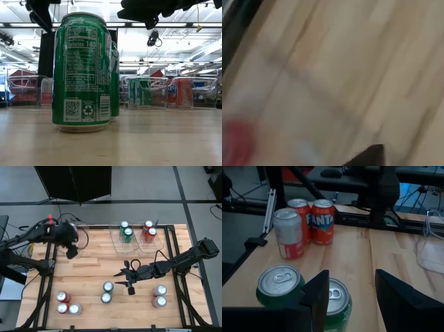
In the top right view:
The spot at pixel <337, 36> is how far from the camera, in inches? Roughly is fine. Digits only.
16
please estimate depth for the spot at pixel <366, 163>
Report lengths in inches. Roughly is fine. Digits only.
3
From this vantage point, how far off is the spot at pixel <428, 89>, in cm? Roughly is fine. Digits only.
35
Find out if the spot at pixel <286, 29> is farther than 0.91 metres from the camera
no
